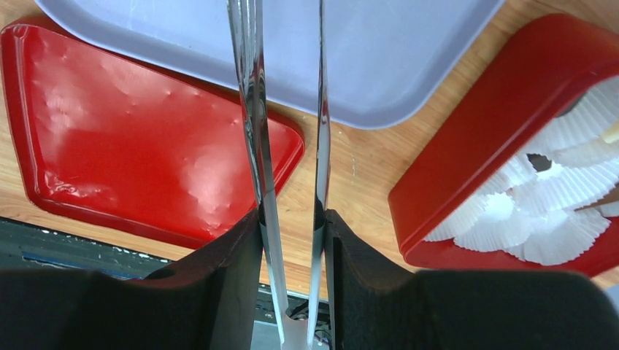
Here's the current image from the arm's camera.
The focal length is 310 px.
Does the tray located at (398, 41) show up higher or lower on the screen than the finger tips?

higher

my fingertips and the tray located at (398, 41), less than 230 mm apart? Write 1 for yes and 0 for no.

1

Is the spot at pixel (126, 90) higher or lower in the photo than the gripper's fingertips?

higher

